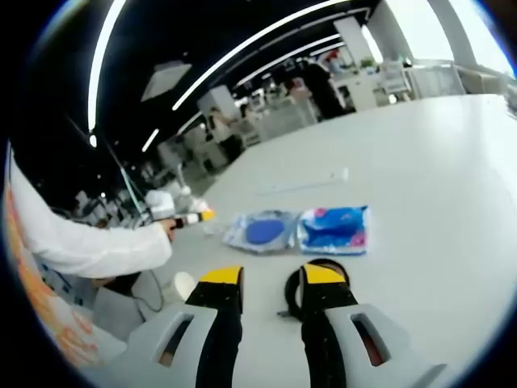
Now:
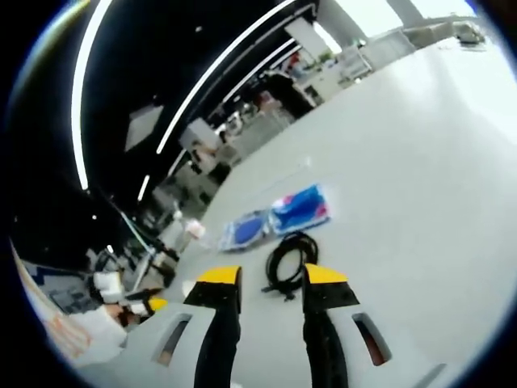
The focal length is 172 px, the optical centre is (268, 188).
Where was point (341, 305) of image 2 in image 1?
on the gripper
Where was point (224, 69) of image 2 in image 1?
[261, 45]
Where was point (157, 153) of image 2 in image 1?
[173, 109]
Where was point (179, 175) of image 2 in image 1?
[189, 136]
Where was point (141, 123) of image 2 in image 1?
[164, 76]
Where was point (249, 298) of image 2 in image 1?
[257, 313]
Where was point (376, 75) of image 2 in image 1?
[420, 104]
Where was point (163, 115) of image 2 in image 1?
[188, 74]
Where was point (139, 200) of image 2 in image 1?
[143, 151]
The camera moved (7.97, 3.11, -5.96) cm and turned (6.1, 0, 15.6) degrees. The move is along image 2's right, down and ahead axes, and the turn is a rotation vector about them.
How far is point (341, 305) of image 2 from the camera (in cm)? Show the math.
Same point in image 1: it moves with the camera, so can't triangulate
Depth by eye ~ 6.0 cm
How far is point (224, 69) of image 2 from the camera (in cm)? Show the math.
Same point in image 1: (261, 45)
Lens distortion: too large to triangulate
Depth by eye ~ 420.6 cm
